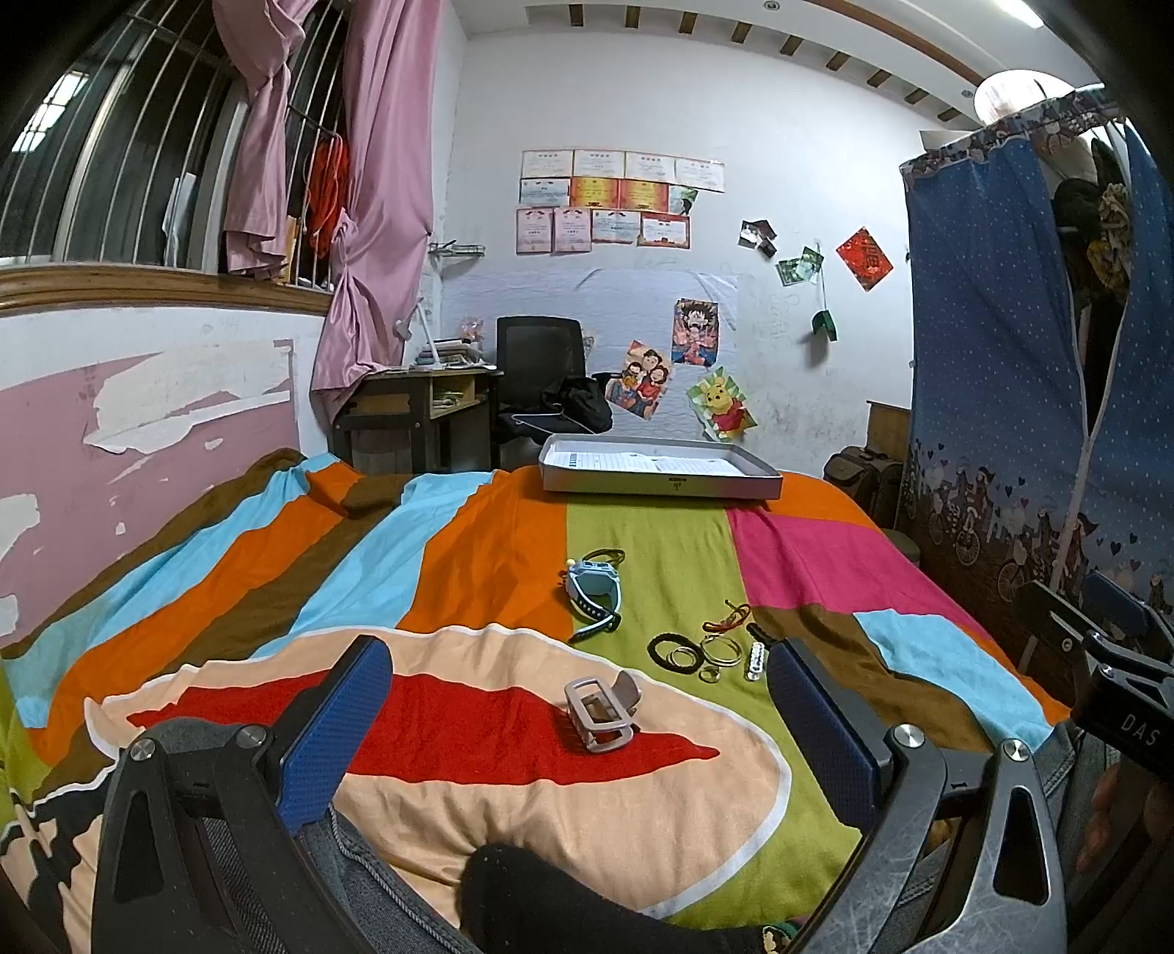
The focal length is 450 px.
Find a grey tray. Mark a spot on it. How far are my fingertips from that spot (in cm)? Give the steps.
Where the fingertips would meet: pixel (579, 628), depth ≈ 13.1 cm
Grey tray: pixel (660, 483), depth ≈ 60.2 cm
Ahead = object depth − fingertip depth = 60.2 − 13.1 = 47.1 cm
Right of the fingertips ≈ 10.9 cm
Down from the fingertips ≈ -7.0 cm
Straight-line distance = √(ahead² + right² + down²) = √(47.1² + 10.9² + (-7.0)²) = 48.8 cm
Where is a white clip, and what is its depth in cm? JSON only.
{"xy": [756, 658], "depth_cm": 42.9}
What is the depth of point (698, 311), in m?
2.254
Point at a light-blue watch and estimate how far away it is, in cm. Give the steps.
Pixel: (593, 591)
Edge pixels: (568, 596), (621, 596)
Span in pixels = 621 − 568 = 53 px
True span ≈ 5.8 cm
Depth = focal length × true span / span in pixels = 450 × 5.8 / 53 = 49.2 cm
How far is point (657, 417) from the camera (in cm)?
244.4
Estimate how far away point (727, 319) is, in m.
2.255
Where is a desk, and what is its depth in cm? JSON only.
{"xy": [412, 400], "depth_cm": 129.1}
